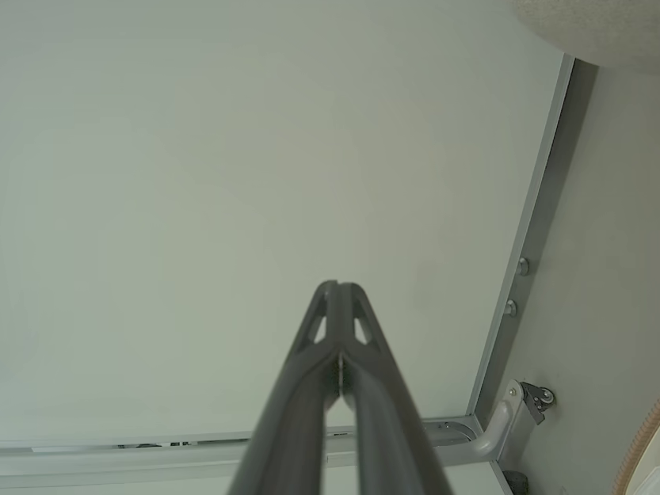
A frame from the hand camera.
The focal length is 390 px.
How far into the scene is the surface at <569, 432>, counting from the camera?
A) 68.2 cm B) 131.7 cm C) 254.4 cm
A) 68.2 cm

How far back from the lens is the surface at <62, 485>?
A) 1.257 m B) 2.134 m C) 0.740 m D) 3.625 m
C) 0.740 m

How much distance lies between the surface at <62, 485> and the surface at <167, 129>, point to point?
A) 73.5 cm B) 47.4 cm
A) 73.5 cm

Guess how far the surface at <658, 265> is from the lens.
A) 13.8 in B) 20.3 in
B) 20.3 in

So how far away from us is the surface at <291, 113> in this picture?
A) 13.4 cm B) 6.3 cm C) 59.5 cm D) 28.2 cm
C) 59.5 cm

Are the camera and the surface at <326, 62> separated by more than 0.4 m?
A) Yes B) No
A) Yes

